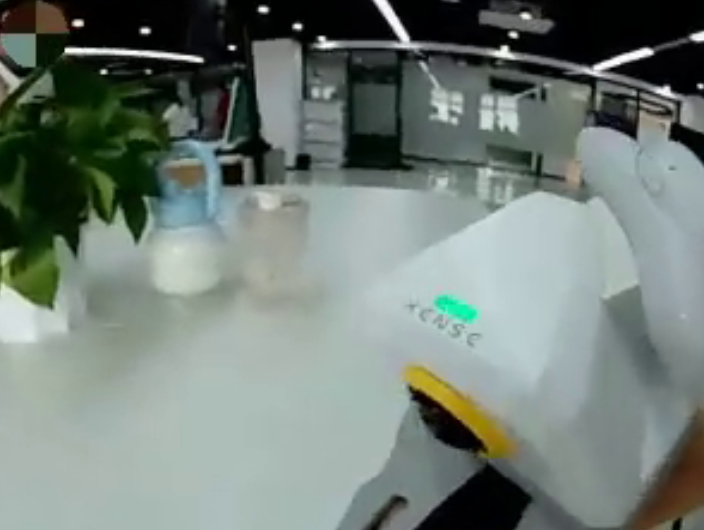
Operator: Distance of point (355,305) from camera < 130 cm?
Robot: Yes
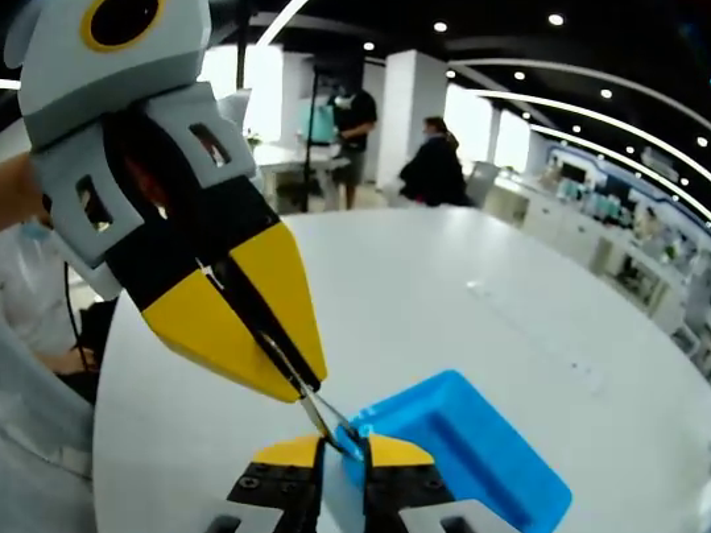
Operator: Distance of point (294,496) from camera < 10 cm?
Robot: Yes
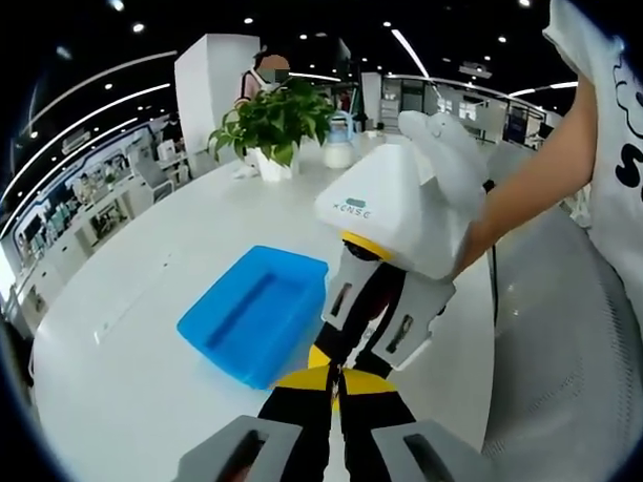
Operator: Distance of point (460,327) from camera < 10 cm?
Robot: No
